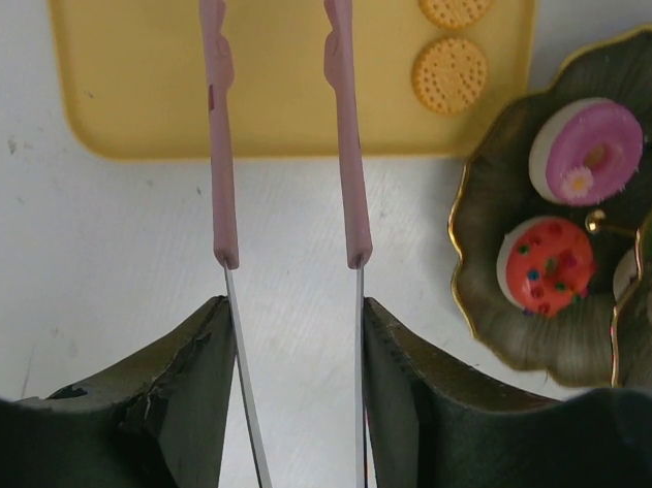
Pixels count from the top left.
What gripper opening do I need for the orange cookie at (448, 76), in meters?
about 0.048 meters
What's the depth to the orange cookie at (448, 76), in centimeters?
about 29.3 centimeters
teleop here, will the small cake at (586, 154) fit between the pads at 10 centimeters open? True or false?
true
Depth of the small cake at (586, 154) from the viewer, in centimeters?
about 27.7 centimeters
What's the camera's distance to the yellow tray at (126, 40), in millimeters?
about 294 millimeters
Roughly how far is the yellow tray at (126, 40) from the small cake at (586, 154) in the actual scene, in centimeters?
about 30.4 centimeters
